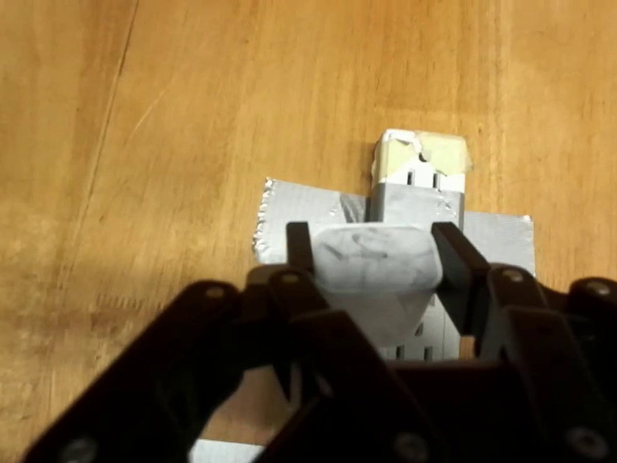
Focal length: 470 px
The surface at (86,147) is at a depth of 10.7 inches.
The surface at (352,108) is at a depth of 11.2 inches.
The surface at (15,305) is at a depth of 9.9 inches.
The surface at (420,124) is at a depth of 11.2 inches.
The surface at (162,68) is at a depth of 11.3 inches.
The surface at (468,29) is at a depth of 11.8 inches.
